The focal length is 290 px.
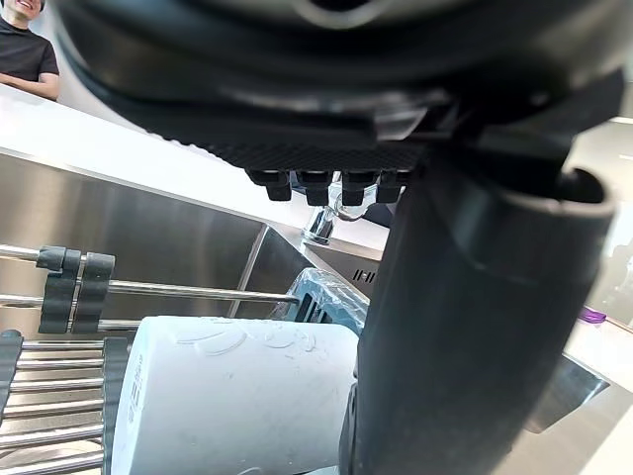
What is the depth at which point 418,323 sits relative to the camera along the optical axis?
55mm

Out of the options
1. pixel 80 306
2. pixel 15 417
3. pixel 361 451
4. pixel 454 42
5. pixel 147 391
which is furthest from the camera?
pixel 80 306

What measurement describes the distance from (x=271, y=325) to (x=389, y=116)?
0.135 meters

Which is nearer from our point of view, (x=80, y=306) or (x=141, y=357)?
(x=141, y=357)

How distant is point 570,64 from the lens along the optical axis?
0.132 feet

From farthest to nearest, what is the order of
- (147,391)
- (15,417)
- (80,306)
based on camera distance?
(80,306), (15,417), (147,391)

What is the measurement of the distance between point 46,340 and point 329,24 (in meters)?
0.285

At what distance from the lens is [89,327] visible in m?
0.197

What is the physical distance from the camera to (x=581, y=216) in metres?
0.041

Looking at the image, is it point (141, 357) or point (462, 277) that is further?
point (141, 357)

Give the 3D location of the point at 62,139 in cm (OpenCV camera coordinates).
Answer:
(-45.9, -19.5, 50.8)

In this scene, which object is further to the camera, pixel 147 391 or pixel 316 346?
pixel 316 346

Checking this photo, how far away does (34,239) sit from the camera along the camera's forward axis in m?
0.272

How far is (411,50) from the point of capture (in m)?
0.041

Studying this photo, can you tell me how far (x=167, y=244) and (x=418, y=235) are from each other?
1.164 ft

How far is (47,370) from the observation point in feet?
0.584

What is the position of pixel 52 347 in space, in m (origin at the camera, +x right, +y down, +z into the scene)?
(-0.183, 0.063, 0.195)

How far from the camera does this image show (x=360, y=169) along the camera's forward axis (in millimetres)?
75

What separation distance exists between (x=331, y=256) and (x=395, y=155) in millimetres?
367

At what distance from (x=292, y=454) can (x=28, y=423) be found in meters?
0.140

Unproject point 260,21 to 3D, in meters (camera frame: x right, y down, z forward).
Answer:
(-0.009, -0.030, 0.038)

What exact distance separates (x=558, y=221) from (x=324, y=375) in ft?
0.451

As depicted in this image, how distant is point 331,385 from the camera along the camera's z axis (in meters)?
0.155
